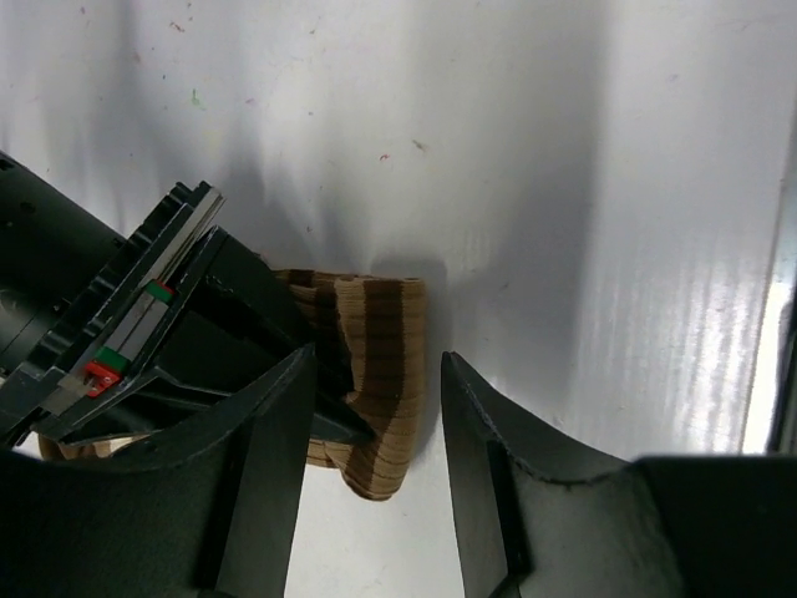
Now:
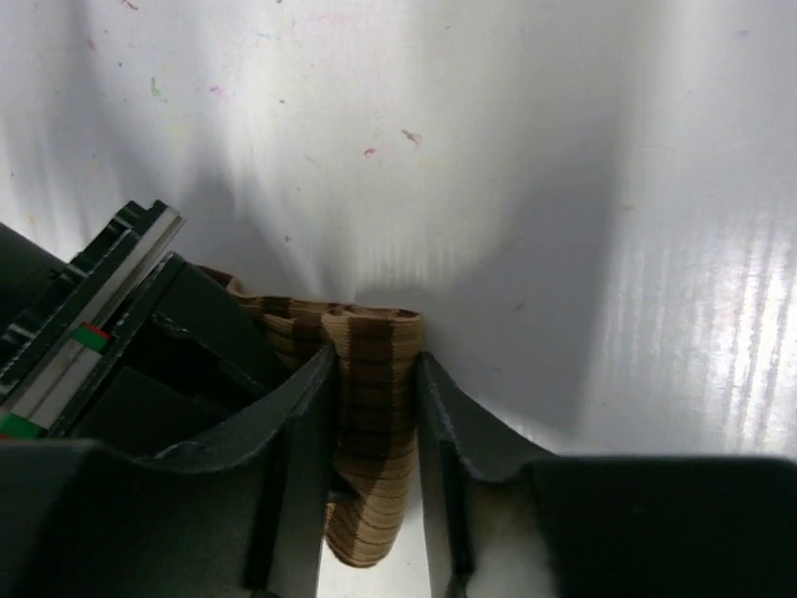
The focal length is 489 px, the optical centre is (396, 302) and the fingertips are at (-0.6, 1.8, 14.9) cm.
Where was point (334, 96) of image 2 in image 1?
[356, 111]
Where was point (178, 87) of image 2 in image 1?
[217, 98]
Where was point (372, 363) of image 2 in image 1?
[386, 318]
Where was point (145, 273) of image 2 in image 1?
[193, 242]
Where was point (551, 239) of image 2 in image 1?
[536, 232]
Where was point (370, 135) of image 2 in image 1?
[385, 144]
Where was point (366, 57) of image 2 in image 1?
[385, 82]
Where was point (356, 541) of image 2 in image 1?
[373, 475]
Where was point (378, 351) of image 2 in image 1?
[390, 308]
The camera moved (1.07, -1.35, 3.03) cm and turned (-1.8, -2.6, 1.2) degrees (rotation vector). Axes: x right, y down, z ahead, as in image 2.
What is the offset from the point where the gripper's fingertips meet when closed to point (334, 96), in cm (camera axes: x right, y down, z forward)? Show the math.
Match in image 1: (356, 111)
Lens distortion: small
Without the rotation = (356, 111) rotated by (1.8, 2.6, -1.2) degrees = (374, 94)
Disparity in x = 374 - 334 = 40 px
Pixels from centre = 374 - 396 = -22 px
Depth = (focal length × move right - pixels from centre × move ahead) / disparity = (489 × 1.07 - (-22) × 3.03) / 40 = (523.23 - (-66.66)) / 40 = 589.89 / 40 = 14.7 cm
Right of the camera = (x - centre x) × depth / focal length = (334 - 396) × 14.7 / 489 = -1.9 cm
Down from the camera = (y - centre y) × depth / focal length = (96 - 302) × 14.7 / 489 = -6.2 cm
From the fingertips = (right, down, depth) - fingertips = (-1.9, -6.2, 14.7) - (-0.6, 1.8, 14.9) = (-1.3, -8.0, -0.2) cm
If I closed now, would that point be between the fingertips? no
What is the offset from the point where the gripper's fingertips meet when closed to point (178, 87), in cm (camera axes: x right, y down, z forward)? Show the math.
Match in image 1: (217, 98)
Lens distortion: small
Without the rotation = (217, 98) rotated by (1.8, 2.6, -1.2) degrees = (235, 87)
Disparity in x = 235 - 178 = 57 px
Pixels from centre = 235 - 396 = -161 px
Depth = (focal length × move right - pixels from centre × move ahead) / disparity = (489 × 1.07 - (-161) × 3.03) / 57 = (523.23 - (-487.83)) / 57 = 1011.06 / 57 = 17.7 cm
Right of the camera ≈ -8.0 cm
Down from the camera ≈ -7.9 cm
From the fingertips = (right, down, depth) - fingertips = (-8.0, -7.9, 17.7) - (-0.6, 1.8, 14.9) = (-7.4, -9.7, 2.8) cm
If I closed now, would that point be between the fingertips? no
